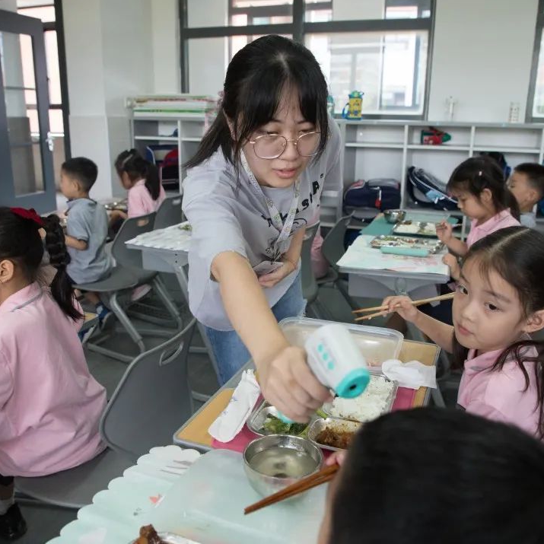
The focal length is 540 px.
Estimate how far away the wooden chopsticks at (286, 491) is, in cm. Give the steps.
Opposite edges: (245, 514), (339, 468)
Physical size ≈ 15.5 cm
Size in the image = √((339 − 245)² + (514 − 468)²) = 105 px
Distance from the camera = focal length × physical size / size in the image = 540 × 15.5 / 105 = 79.7 cm
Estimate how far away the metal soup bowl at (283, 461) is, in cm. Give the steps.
Opposite edges: (248, 480), (317, 446)
Physical size ≈ 13.1 cm
Size in the image = √((317 − 248)² + (480 − 446)²) = 77 px
Distance from the camera = focal length × physical size / size in the image = 540 × 13.1 / 77 = 91.9 cm
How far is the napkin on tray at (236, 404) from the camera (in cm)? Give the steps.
Opposite edges: (253, 370), (212, 438)
Physical size ≈ 16.5 cm
Size in the image = √((253 − 212)² + (438 − 370)²) = 79 px
Distance from the camera = focal length × physical size / size in the image = 540 × 16.5 / 79 = 112.8 cm
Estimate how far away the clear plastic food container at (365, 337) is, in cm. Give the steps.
Opposite edges: (279, 325), (403, 341)
Physical size ≈ 34.8 cm
Size in the image = √((403 − 279)² + (341 − 325)²) = 125 px
Distance from the camera = focal length × physical size / size in the image = 540 × 34.8 / 125 = 150.3 cm
